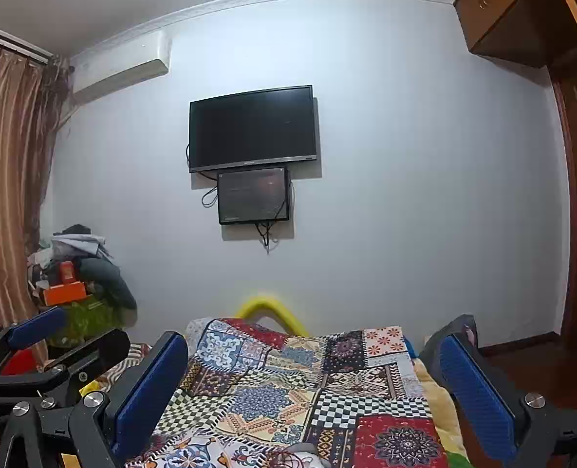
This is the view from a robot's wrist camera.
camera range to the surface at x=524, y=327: 4.9 ft
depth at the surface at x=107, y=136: 5.8 ft
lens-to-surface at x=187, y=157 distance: 5.6 ft
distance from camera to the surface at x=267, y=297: 5.5 ft
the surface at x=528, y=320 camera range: 4.9 ft
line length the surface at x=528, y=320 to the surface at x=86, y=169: 10.8 ft
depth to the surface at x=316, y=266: 5.4 ft
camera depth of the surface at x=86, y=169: 5.9 ft
